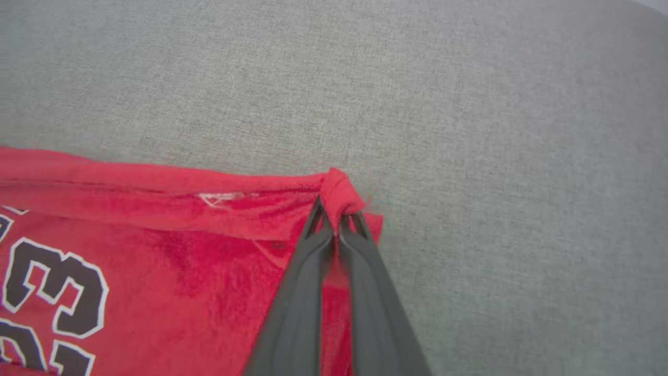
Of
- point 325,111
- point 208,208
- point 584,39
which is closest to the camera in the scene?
point 208,208

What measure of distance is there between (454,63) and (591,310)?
181 mm

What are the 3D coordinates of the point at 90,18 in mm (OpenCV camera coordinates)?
(-226, -156, 222)

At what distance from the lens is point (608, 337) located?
13.0cm

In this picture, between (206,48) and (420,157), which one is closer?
(420,157)

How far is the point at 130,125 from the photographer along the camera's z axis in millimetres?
177

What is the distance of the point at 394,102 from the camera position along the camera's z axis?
0.179 metres

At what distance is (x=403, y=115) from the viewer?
0.175m

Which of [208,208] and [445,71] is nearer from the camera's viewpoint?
[208,208]

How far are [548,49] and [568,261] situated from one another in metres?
0.168

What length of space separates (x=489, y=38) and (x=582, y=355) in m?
0.224

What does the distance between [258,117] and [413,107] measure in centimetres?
10.8

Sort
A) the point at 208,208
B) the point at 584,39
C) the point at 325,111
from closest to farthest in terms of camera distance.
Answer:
the point at 208,208 < the point at 325,111 < the point at 584,39

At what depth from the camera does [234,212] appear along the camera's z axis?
0.494ft

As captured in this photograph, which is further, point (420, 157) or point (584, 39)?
point (584, 39)

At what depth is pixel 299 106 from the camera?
7.03 inches

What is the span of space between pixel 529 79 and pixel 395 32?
109 mm

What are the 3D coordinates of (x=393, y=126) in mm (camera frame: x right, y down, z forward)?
(41, -40, 172)

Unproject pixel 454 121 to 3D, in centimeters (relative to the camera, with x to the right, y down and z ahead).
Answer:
(8.3, -4.4, 17.3)

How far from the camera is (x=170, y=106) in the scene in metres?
0.181

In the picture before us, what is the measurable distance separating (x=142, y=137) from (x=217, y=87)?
62mm

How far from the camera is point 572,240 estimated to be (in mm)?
146

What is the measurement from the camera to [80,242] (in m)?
0.153
